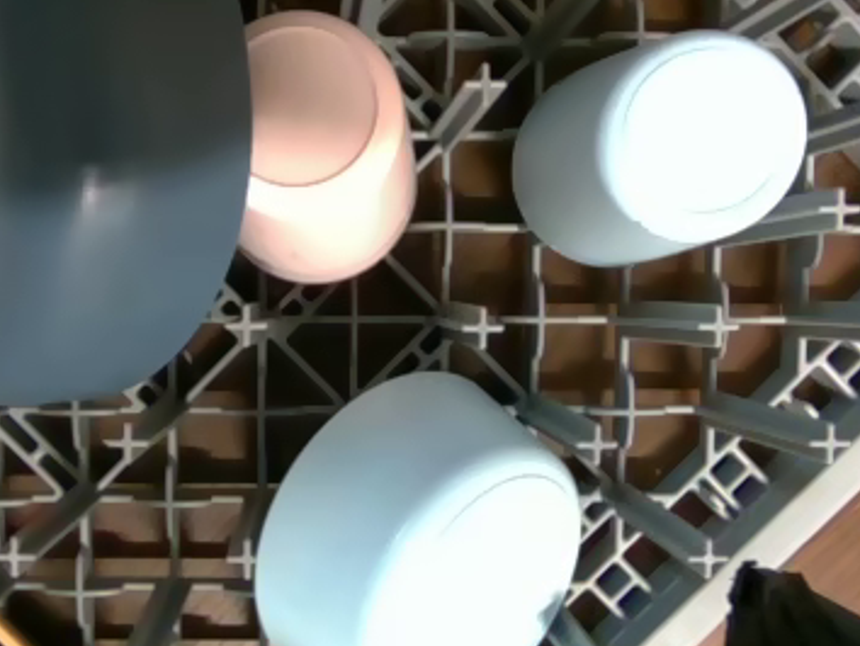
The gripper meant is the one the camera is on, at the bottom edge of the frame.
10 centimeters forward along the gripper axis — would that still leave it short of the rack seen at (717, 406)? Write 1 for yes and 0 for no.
1
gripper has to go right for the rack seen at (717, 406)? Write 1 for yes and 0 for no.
1
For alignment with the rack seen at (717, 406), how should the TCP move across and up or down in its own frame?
16.0 centimeters right, then 8.1 centimeters down
